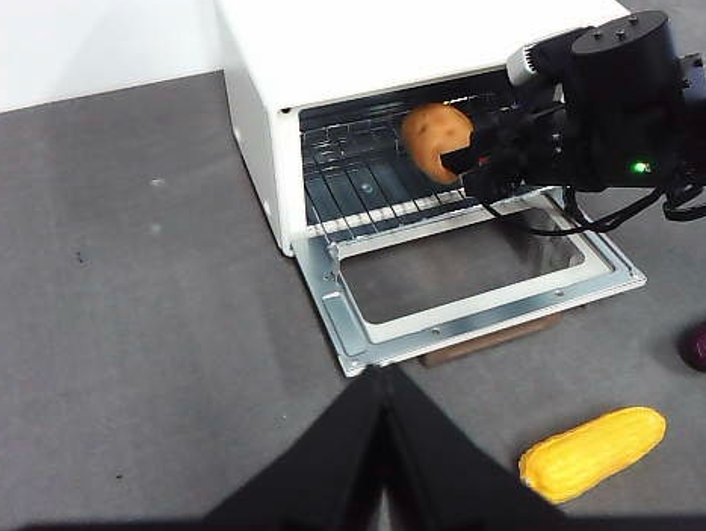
**please estimate depth for the potato at pixel (x=433, y=136)**
Its depth is about 62.7 cm.

**please estimate depth for the spot at pixel (x=371, y=168)**
Its depth is about 72.8 cm.

**please estimate depth for the spot at pixel (x=395, y=437)**
Its depth is about 10.5 cm.

**please estimate depth for the spot at pixel (x=384, y=453)**
Its depth is about 11.3 cm.

**please estimate depth for the spot at pixel (x=606, y=465)**
Its depth is about 51.1 cm.

**please estimate depth for the spot at pixel (x=354, y=510)**
Its depth is about 9.3 cm.

**is the spot at pixel (x=197, y=103) nearer to camera compared to the spot at pixel (x=690, y=145)**
nope

**How far is the spot at pixel (x=690, y=145) to the spot at pixel (x=371, y=168)?**
~35.4 cm

